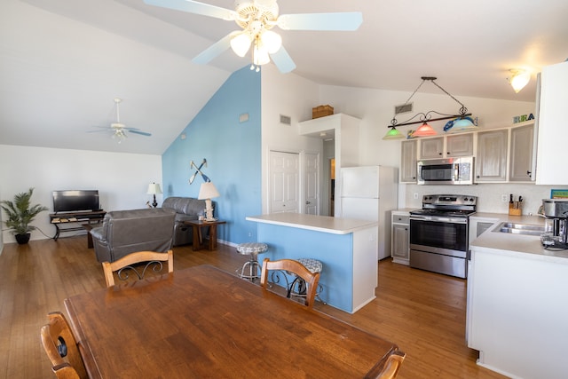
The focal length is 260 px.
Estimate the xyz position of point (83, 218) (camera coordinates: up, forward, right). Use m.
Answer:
(-0.76, 6.79, -5.19)

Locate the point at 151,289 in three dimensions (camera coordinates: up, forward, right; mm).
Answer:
(-603, 1575, -798)

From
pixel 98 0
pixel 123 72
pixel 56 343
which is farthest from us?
pixel 123 72

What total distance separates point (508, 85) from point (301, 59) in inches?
113

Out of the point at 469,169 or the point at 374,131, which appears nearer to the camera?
the point at 469,169

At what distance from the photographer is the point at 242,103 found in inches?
215

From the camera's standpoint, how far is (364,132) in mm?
5520

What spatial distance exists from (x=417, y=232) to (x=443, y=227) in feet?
1.26

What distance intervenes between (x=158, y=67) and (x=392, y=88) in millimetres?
4585

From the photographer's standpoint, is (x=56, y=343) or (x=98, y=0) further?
(x=98, y=0)

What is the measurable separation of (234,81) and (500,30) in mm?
4699

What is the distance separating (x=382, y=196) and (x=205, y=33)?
157 inches

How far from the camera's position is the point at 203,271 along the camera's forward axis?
1.90 metres

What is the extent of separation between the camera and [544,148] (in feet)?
5.58

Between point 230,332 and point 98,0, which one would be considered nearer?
point 230,332

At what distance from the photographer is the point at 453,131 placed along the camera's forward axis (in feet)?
13.4

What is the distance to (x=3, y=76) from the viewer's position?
4461 millimetres

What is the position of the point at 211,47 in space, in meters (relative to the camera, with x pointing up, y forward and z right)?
(1.07, 1.97, -0.54)

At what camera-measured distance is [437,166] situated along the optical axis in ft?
14.1

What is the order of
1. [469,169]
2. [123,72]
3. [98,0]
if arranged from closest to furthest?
[98,0]
[469,169]
[123,72]

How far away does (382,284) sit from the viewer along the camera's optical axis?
3.64 meters

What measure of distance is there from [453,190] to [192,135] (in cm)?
623

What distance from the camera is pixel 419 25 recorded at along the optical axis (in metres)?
2.34
